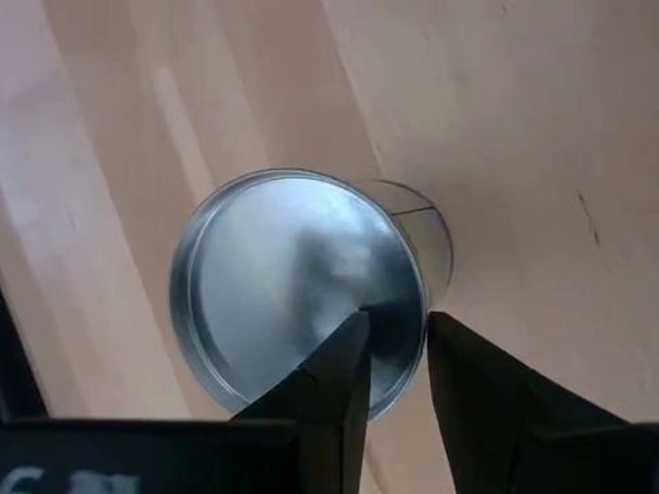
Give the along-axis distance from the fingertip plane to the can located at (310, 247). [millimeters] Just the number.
13
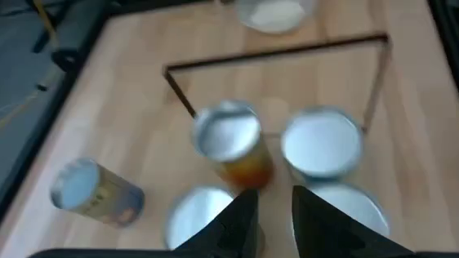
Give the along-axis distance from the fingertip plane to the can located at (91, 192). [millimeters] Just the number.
175
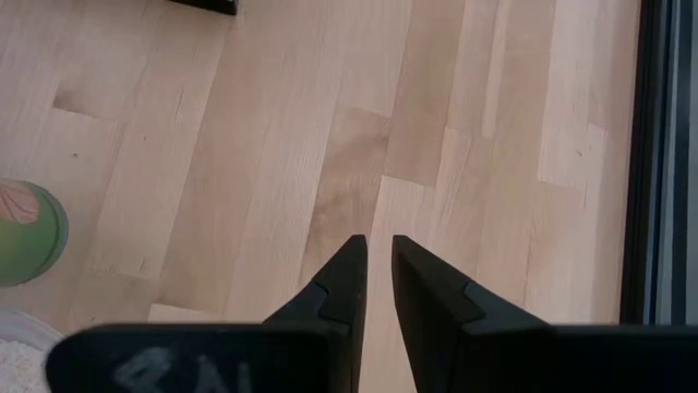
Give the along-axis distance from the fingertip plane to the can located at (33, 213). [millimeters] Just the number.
88
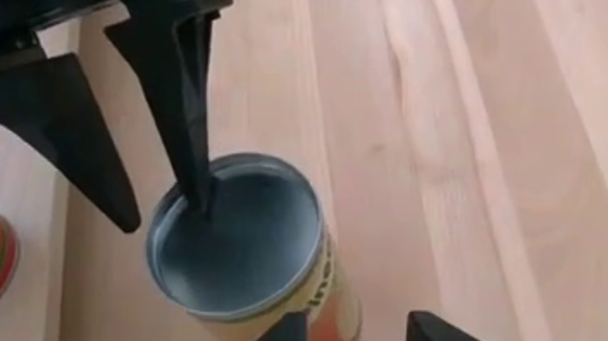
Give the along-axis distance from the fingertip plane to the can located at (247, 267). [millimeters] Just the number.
85
